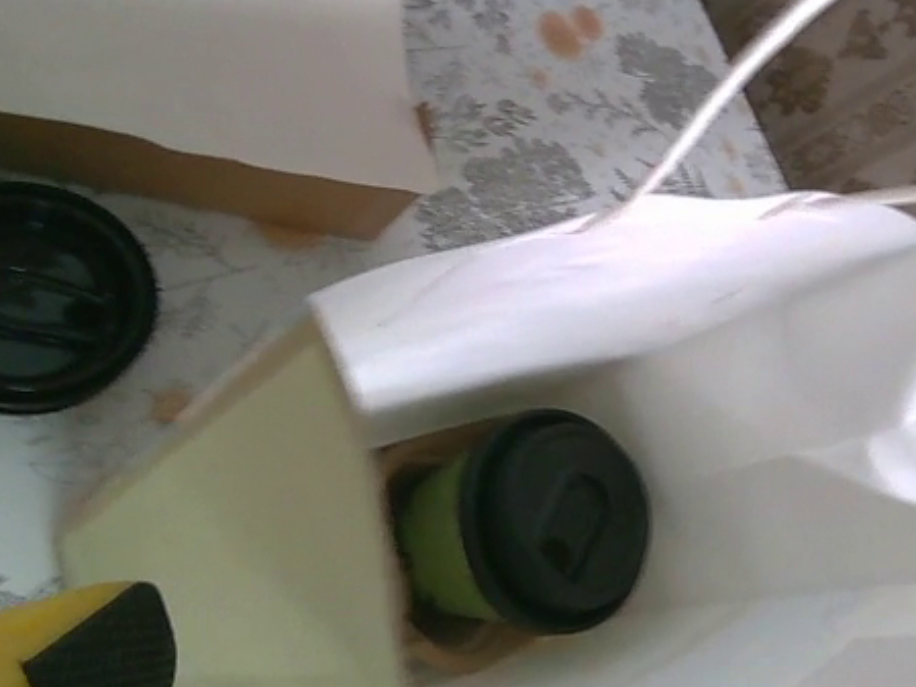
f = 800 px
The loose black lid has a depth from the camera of 30.9 centimetres.
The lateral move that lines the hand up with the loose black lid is 20.9 centimetres left.
